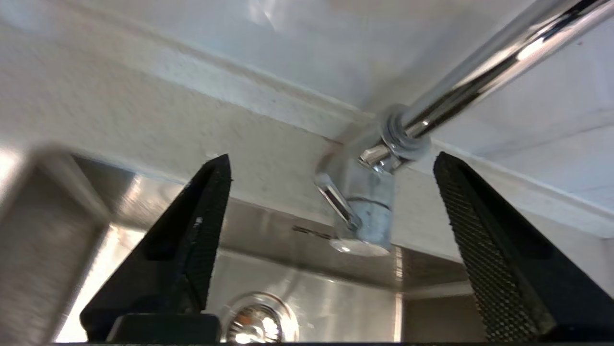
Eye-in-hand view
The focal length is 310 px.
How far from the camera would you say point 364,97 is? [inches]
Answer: 10.9 inches
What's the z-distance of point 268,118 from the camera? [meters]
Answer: 0.316 meters
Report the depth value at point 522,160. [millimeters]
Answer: 341 millimeters
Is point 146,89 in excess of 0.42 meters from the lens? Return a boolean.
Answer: False
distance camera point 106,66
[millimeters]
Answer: 277 millimeters
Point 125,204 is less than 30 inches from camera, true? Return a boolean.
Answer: True
